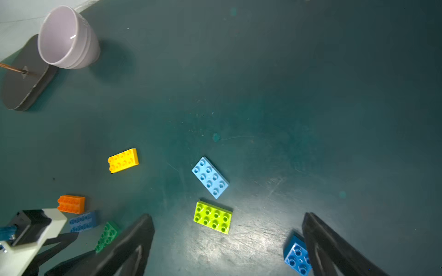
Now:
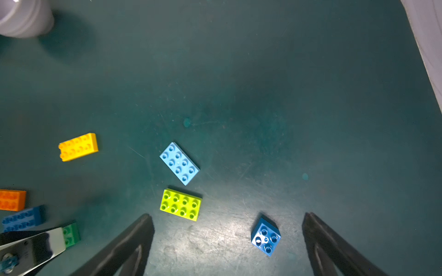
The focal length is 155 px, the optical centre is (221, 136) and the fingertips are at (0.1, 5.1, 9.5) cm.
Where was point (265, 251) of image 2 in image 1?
[299, 272]
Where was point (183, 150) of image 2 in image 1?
[213, 165]
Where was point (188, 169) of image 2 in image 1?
[218, 184]
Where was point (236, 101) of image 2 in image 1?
[263, 115]
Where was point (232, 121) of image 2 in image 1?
[260, 135]
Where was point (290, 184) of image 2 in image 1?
[325, 201]
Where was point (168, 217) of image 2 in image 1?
[201, 228]
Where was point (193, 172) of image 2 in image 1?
[224, 187]
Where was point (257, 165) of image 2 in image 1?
[287, 180]
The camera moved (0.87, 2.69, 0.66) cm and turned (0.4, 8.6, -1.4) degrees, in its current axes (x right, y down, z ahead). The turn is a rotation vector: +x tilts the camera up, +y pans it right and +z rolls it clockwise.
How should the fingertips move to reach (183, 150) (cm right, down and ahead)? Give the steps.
Match in image 1: (213, 165)
Lens distortion: small, but non-square pixels can throw off triangulation
Depth by eye ≈ 27.2 cm
Right of the camera ≈ -6.7 cm
Down from the camera ≈ 2.3 cm
From the fingertips = (right, down, depth) - fingertips = (-6.7, 2.3, 27.2) - (0.1, 5.1, 9.5) = (-6.8, -2.8, 17.7) cm
Between the fingers? no
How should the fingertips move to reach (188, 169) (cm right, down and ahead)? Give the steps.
Match in image 1: (218, 184)
Lens distortion: small, but non-square pixels can throw off triangulation
Depth by eye ≈ 25.9 cm
Right of the camera ≈ -5.6 cm
Down from the camera ≈ 5.2 cm
From the fingertips = (right, down, depth) - fingertips = (-5.6, 5.2, 25.9) - (0.1, 5.1, 9.5) = (-5.7, 0.1, 16.4) cm
Between the fingers? no
